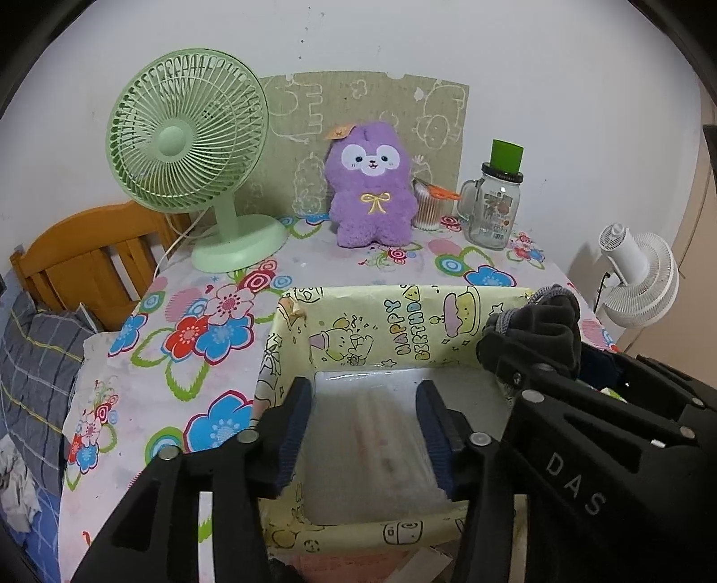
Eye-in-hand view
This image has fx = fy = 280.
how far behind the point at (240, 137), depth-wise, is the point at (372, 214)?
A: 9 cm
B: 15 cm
B
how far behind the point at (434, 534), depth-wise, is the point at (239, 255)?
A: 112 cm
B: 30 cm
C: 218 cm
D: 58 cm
B
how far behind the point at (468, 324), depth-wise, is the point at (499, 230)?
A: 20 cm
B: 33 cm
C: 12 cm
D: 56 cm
A
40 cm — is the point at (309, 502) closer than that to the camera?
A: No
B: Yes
B
